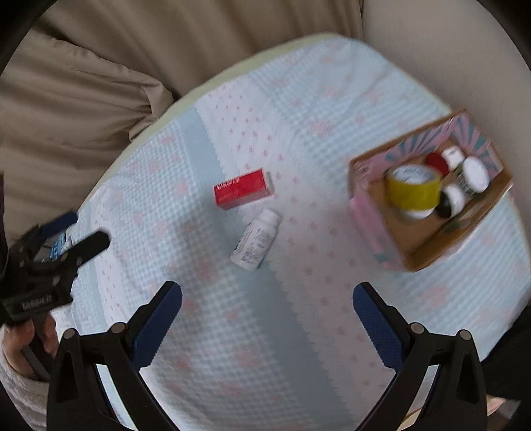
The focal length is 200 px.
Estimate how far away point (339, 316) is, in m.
0.294
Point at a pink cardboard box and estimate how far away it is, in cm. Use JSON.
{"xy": [372, 212], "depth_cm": 25.4}
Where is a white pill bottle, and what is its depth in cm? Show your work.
Position in the image: (256, 239)
Opposite edges: (241, 267), (274, 210)
Span in pixels = √((274 - 241)² + (267 - 210)²) = 66 px
Physical span ≈ 11.0 cm
Distance from the camera = focal length · physical span / span in pixels = 200 · 11.0 / 66 = 33.3 cm
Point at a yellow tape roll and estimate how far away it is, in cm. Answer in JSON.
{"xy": [413, 189], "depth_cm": 23.3}
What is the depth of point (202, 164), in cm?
44.6
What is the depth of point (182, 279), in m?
0.394
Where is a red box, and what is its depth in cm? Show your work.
Position in the image: (243, 188)
Opposite edges: (214, 199), (269, 181)
Span in pixels = √((269 - 214)² + (199 - 181)²) = 58 px
Physical span ≈ 10.8 cm
Distance from the camera = focal length · physical span / span in pixels = 200 · 10.8 / 58 = 37.2 cm
